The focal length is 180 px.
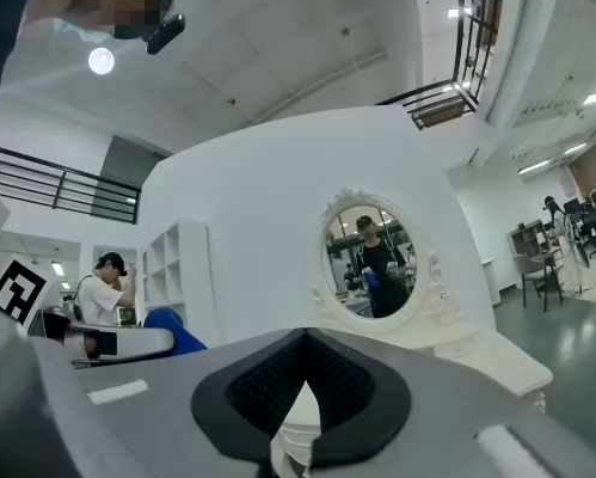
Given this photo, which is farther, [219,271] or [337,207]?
[219,271]

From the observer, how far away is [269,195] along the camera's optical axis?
1.192 metres

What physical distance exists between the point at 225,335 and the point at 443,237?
1495 mm

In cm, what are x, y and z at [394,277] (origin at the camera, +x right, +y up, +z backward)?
(44.7, -18.2, -76.5)

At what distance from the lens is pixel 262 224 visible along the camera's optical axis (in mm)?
1185

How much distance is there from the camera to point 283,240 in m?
1.079

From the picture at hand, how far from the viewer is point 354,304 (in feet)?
2.748

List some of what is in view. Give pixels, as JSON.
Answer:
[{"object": "mirror", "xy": [369, 262]}]

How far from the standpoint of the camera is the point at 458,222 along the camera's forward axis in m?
0.649

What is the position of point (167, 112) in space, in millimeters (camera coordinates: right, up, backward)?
(-3242, 3077, -3380)

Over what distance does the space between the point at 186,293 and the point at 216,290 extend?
0.224 meters

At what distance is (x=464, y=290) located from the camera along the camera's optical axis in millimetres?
593

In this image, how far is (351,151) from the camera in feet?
3.129

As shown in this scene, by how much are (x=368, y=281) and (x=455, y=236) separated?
0.460 m

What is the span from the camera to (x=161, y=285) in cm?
152.6

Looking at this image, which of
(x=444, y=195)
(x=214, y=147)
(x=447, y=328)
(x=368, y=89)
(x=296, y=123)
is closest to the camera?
(x=447, y=328)

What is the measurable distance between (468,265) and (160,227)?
2.877 meters

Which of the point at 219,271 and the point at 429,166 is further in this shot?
the point at 219,271
